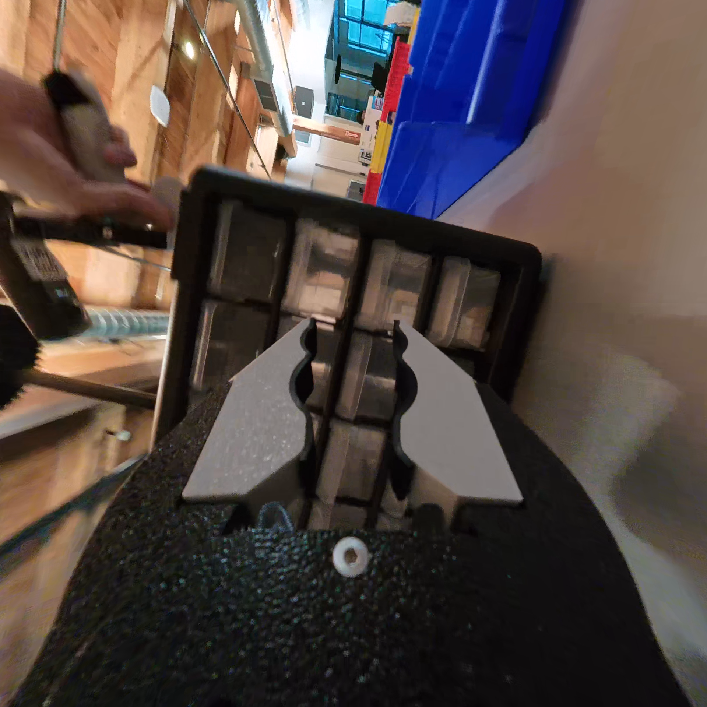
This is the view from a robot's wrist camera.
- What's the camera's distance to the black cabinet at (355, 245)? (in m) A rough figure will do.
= 0.18
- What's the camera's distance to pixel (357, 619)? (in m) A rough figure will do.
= 0.04
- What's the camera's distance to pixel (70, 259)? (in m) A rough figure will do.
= 2.76
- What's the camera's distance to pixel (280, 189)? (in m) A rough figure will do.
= 0.17
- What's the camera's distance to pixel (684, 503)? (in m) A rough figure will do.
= 0.09
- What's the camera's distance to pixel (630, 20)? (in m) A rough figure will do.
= 0.16
